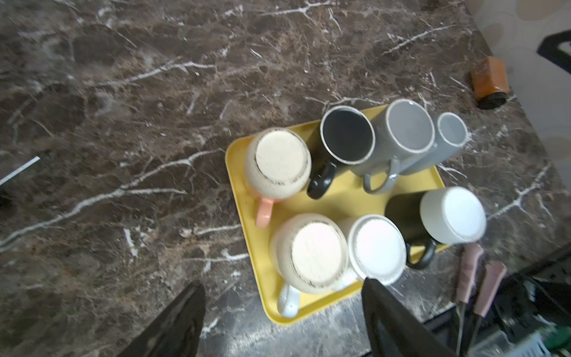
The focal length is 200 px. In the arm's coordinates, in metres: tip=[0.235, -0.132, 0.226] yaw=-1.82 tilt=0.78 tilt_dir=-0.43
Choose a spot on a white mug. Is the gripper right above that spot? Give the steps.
White mug: pixel (375, 242)
Spot straight below the gripper: (255, 260)
Gap right in the picture ≈ 0.148 m
Gap up in the picture ≈ 0.023 m
Picture right, in the arm's axes = (cos(yaw), sin(yaw)) = (cos(-1.82), sin(-1.82)) = (-0.247, -0.969)
Picture up, in the arm's axes = (-sin(yaw), cos(yaw)) = (0.969, -0.247)
Move = gap right · picture right + gap up · picture up = 0.148 · (-0.247, -0.969) + 0.023 · (0.969, -0.247) = (-0.014, -0.149) m
New position = tip + move = (0.235, -0.132) + (-0.014, -0.149) = (0.221, -0.281) m
Length of the move = √((-0.014)² + (-0.149)²) = 0.150 m
Lined up (within 0.02 m)? 0.150 ≥ 0.02, so no
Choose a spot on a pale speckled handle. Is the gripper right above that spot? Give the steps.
Pale speckled handle: pixel (473, 250)
Spot straight below the gripper: (255, 260)
Gap right in the picture ≈ 0.381 m
Gap up in the picture ≈ 0.009 m
Picture right, in the arm's axes = (cos(yaw), sin(yaw)) = (cos(-1.82), sin(-1.82)) = (-0.247, -0.969)
Picture up, in the arm's axes = (-sin(yaw), cos(yaw)) = (0.969, -0.247)
Move = gap right · picture right + gap up · picture up = 0.381 · (-0.247, -0.969) + 0.009 · (0.969, -0.247) = (-0.085, -0.371) m
New position = tip + move = (0.235, -0.132) + (-0.085, -0.371) = (0.150, -0.503) m
Length of the move = √((-0.085)² + (-0.371)²) = 0.381 m
Lined up (within 0.02 m)? 0.381 ≥ 0.02, so no
